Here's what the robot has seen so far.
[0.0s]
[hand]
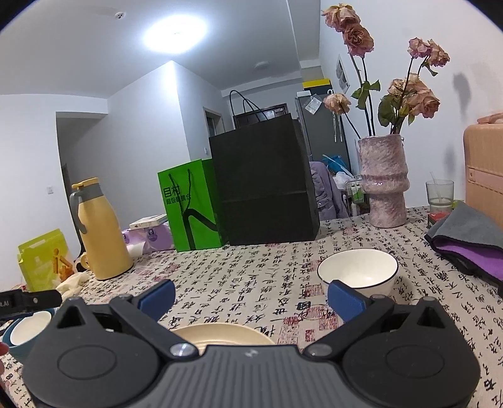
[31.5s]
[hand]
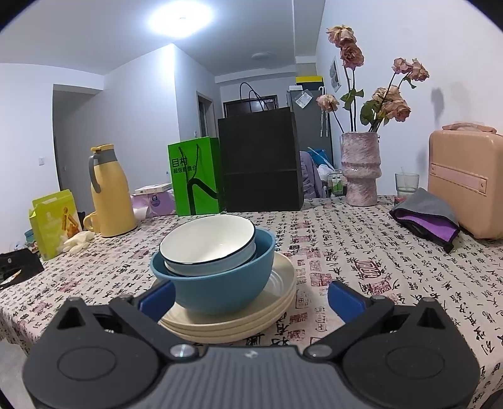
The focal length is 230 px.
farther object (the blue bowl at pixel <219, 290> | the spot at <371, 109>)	The spot at <371, 109>
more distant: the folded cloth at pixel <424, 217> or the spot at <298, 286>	The folded cloth at pixel <424, 217>
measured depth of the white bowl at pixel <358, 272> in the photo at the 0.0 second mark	35 centimeters
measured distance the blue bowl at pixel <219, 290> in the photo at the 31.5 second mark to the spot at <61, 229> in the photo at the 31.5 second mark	77 centimeters
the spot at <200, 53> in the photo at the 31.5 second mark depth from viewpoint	314 centimeters
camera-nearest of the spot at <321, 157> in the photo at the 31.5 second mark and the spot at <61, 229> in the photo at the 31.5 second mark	The spot at <61, 229> in the photo at the 31.5 second mark
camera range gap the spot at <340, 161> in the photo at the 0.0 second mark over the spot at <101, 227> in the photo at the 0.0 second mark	209 centimeters
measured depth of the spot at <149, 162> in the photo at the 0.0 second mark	312 centimeters
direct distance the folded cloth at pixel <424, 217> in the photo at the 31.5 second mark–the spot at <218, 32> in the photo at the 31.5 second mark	361 centimeters
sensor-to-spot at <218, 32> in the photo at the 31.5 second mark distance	251 centimeters
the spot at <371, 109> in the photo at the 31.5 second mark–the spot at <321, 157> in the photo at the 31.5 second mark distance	220 centimeters
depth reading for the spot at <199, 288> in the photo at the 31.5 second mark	22 centimeters
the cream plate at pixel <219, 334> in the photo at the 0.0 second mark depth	27 centimeters
